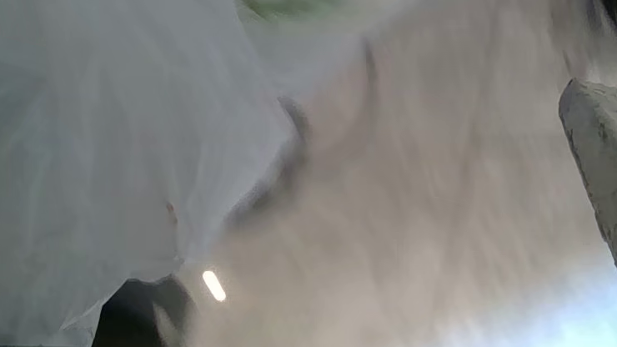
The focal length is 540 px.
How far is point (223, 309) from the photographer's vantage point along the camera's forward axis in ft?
2.109

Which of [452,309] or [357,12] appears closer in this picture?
[357,12]

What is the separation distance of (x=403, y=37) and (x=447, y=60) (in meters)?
0.058

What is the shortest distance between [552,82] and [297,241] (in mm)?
350

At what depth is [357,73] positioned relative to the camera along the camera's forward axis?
1.822 feet

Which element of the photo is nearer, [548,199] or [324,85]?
[324,85]

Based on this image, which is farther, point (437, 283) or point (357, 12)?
point (437, 283)

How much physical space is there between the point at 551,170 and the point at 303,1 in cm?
40.5

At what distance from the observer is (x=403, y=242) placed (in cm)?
67.1

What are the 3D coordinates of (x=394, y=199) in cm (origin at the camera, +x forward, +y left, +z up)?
(63.9, -10.2, -2.9)

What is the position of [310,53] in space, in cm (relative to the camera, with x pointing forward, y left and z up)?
(52.4, -0.2, 11.9)

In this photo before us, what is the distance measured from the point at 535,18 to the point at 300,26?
0.259m

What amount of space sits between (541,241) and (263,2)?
50.5 centimetres

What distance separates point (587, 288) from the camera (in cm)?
80.4

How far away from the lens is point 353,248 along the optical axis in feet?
2.144

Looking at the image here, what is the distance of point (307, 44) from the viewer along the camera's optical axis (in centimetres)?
51.6

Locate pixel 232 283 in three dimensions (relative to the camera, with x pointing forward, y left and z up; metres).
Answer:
(0.628, 0.086, -0.123)

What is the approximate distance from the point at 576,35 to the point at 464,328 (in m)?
0.418

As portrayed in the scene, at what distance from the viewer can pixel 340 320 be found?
2.290ft

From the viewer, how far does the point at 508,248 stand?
2.373 ft

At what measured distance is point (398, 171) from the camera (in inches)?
24.49
